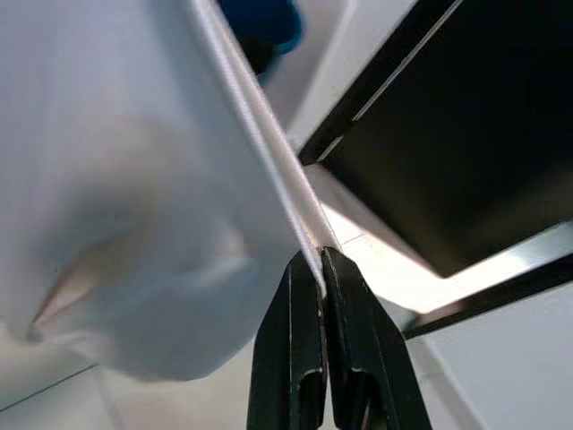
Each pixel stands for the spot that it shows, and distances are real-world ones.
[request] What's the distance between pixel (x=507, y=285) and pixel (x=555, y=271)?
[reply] 0.117 m.
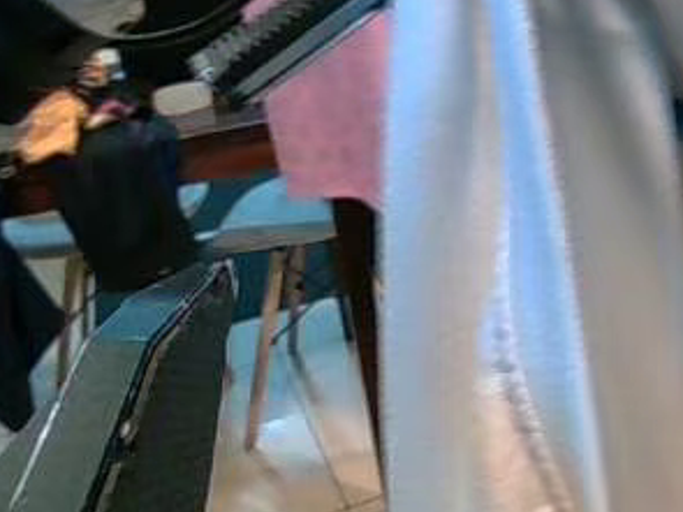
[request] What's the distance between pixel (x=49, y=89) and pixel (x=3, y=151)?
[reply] 0.027 m.
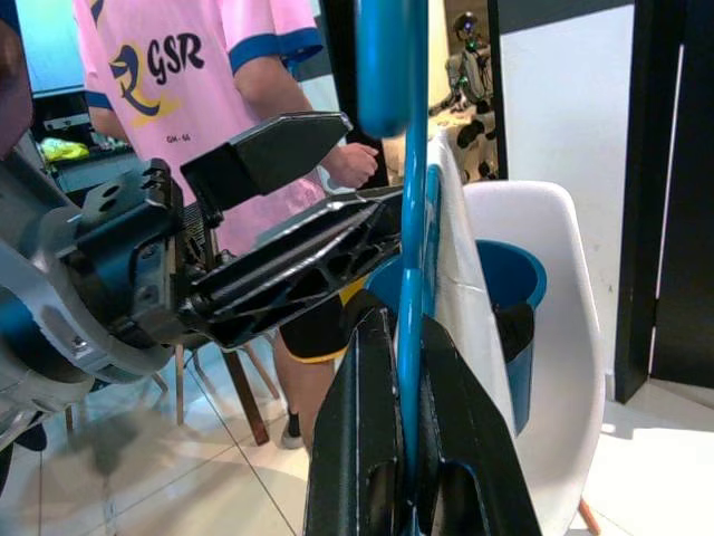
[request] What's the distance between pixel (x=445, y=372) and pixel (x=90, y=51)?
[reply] 1.028 m.
